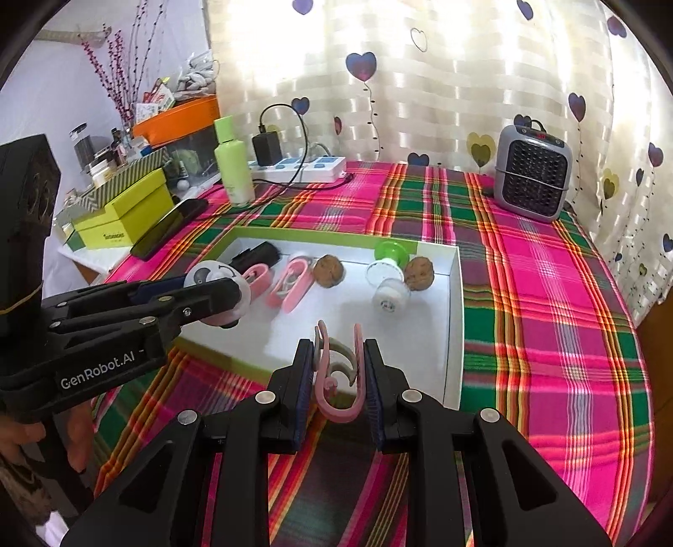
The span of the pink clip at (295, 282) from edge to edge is 27 mm.
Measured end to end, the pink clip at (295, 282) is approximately 48 mm.
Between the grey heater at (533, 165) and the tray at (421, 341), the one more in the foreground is the tray.
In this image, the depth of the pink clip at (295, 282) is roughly 222 mm.
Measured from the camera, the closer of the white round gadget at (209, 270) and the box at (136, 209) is the white round gadget.
